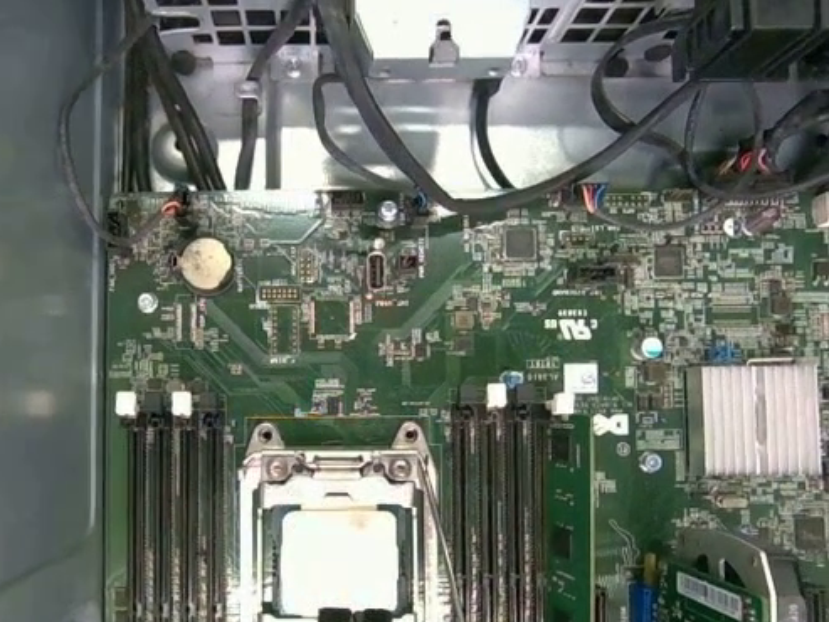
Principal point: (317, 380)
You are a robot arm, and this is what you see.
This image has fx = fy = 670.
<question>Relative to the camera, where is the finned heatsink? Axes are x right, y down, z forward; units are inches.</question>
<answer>(6.4, 0.6, 9.7)</answer>
